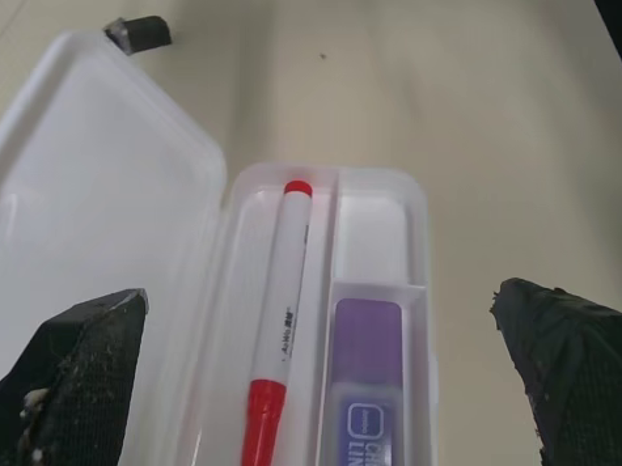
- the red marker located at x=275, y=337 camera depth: 0.194 meters
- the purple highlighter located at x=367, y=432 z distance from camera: 0.168 meters
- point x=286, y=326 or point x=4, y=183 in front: point x=4, y=183
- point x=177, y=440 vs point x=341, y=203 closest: point x=177, y=440
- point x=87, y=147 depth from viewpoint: 0.177 meters
